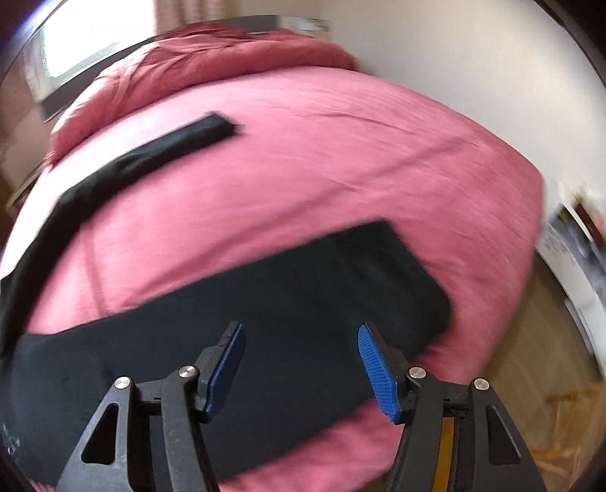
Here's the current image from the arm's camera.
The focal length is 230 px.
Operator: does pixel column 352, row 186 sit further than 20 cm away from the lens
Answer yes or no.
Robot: yes
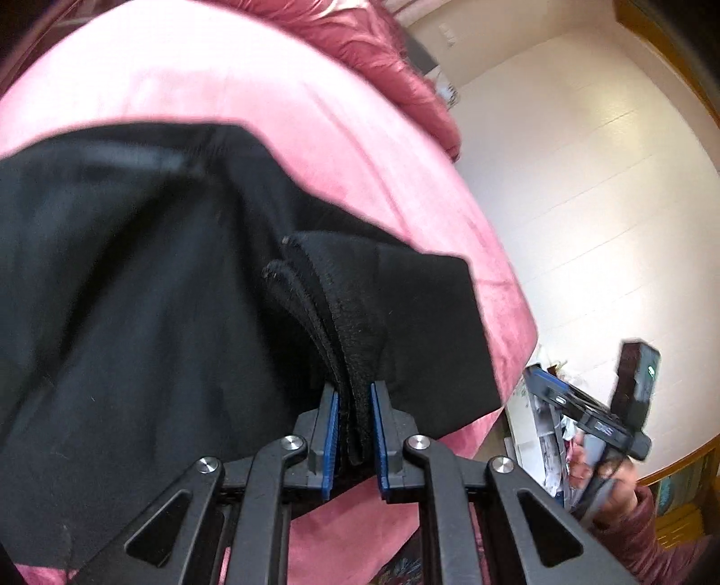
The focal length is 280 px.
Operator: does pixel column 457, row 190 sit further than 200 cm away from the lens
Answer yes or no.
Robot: no
